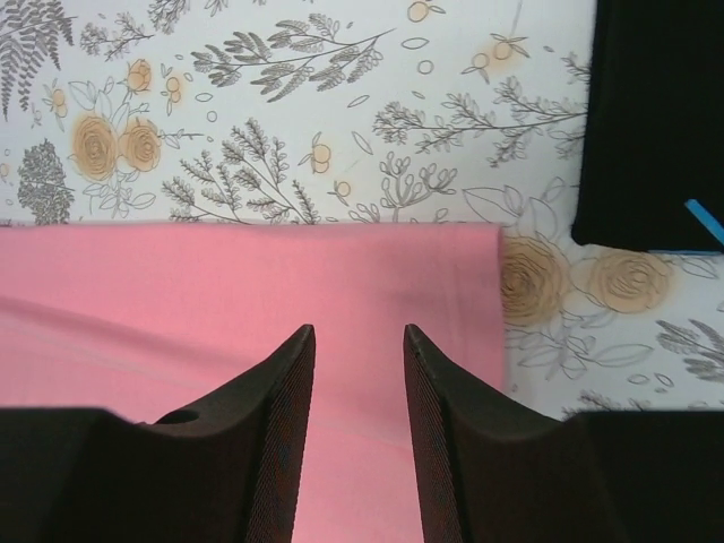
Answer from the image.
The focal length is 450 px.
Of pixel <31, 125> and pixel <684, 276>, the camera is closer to pixel <684, 276>.
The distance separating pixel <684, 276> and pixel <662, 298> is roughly 1.1 cm.
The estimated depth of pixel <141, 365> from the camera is 28.9 cm.
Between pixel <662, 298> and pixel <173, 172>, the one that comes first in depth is pixel <662, 298>.
